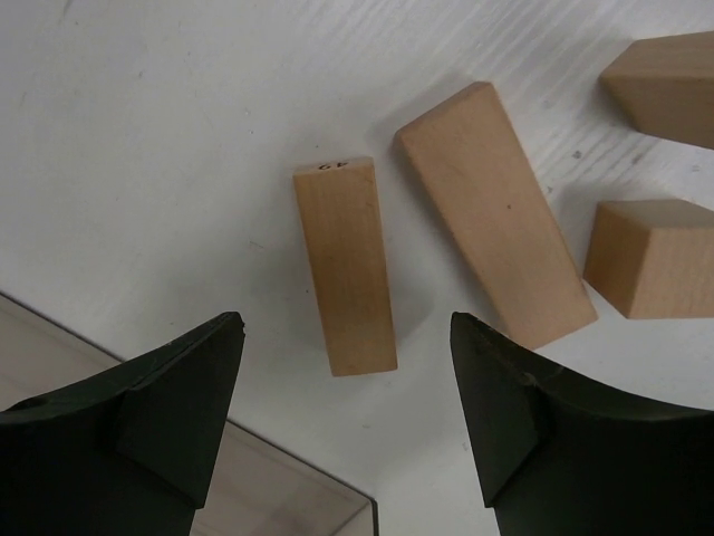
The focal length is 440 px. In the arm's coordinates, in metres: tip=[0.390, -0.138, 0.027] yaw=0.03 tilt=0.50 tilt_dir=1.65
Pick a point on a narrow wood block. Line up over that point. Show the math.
Narrow wood block: at (462, 145)
Going straight down, the gripper lands at: (343, 321)
Error right in the image: about 0.036 m
Error up in the image: about 0.058 m
Image right, in the arm's axes = (cos(yaw), sin(yaw)) = (cos(0.03), sin(0.03)) = (1.000, 0.030)
Image up, in the arm's axes = (-sin(yaw), cos(yaw)) = (-0.030, 1.000)
Move = error right * image right + error up * image up = 0.036 * (1.000, 0.030) + 0.058 * (-0.030, 1.000) = (0.034, 0.059) m
New position = tip + move = (0.390, -0.138) + (0.034, 0.059) = (0.424, -0.079) m
Distance to move = sqrt(0.034^2 + 0.059^2) = 0.068 m
Lined up before moving (within 0.02 m)? 0.068 >= 0.02, so no
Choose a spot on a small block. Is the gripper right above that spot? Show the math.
Small block: at (650, 256)
Going straight down, the gripper lands at: (343, 321)
Error right in the image: about 0.090 m
Error up in the image: about 0.029 m
Image right, in the arm's axes = (cos(yaw), sin(yaw)) = (cos(0.03), sin(0.03)) = (1.000, 0.030)
Image up, in the arm's axes = (-sin(yaw), cos(yaw)) = (-0.030, 1.000)
Move = error right * image right + error up * image up = 0.090 * (1.000, 0.030) + 0.029 * (-0.030, 1.000) = (0.089, 0.032) m
New position = tip + move = (0.390, -0.138) + (0.089, 0.032) = (0.479, -0.106) m
Distance to move = sqrt(0.089^2 + 0.032^2) = 0.095 m
Lined up (within 0.02 m)? 0.095 >= 0.02, so no
